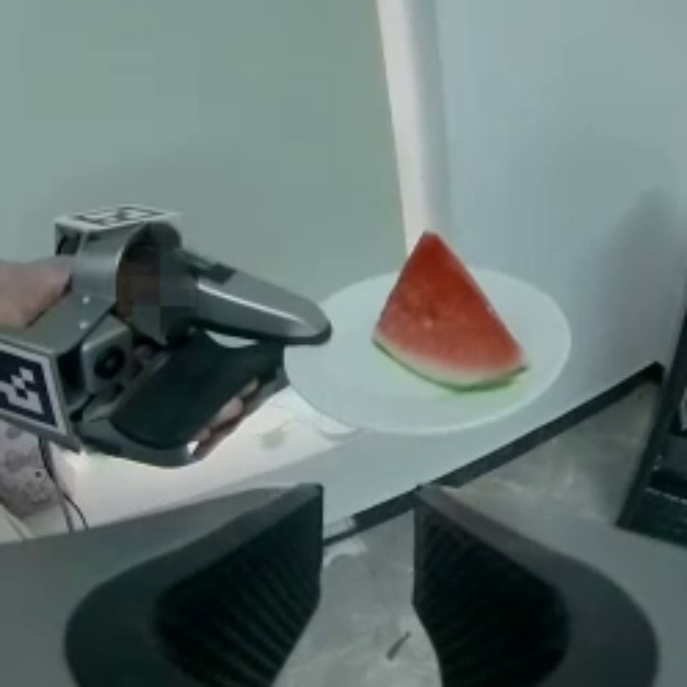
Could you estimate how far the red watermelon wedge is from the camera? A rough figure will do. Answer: 19cm
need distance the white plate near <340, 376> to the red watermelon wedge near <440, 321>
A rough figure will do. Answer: 6cm
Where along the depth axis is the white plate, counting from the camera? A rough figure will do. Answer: 20cm
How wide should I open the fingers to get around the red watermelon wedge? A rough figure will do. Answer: 6cm
